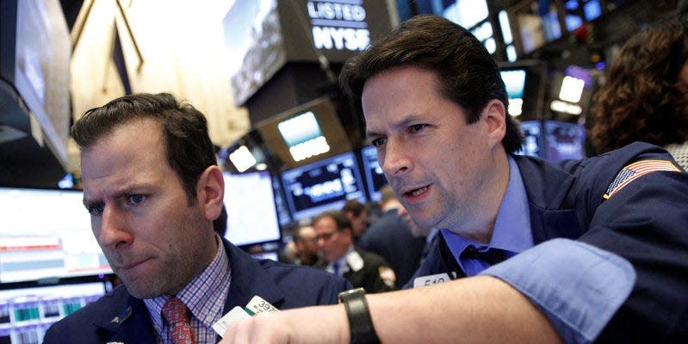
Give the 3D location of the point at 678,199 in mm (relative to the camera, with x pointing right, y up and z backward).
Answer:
(467, -39, -784)

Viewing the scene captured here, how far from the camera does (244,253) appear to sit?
5.41ft

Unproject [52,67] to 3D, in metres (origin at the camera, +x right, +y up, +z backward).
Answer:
(-1.19, 0.42, -2.29)

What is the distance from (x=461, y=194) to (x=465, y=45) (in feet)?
1.26

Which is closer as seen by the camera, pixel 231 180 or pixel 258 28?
pixel 258 28

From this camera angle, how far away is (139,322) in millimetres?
1424

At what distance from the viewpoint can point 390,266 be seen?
4141mm

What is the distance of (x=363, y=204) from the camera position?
220 inches

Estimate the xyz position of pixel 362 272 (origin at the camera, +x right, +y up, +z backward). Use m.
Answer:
(0.11, -0.63, -3.55)

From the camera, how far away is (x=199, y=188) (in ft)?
4.93

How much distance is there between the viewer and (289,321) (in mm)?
590

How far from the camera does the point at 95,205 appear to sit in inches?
53.1

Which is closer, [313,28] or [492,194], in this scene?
[492,194]

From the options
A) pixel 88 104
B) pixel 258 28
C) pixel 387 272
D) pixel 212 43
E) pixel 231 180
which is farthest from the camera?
pixel 387 272

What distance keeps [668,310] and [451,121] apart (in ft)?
2.39

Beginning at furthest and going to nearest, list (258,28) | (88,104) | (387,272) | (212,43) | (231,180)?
1. (387,272)
2. (231,180)
3. (88,104)
4. (258,28)
5. (212,43)

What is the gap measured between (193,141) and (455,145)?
0.71 m

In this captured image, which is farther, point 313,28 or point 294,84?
point 294,84

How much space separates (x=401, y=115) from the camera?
4.05 feet

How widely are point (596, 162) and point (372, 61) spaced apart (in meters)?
0.54

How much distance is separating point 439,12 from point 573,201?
61 centimetres

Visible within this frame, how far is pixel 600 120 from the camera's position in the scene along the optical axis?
71.8 inches

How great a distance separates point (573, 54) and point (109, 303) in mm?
4306
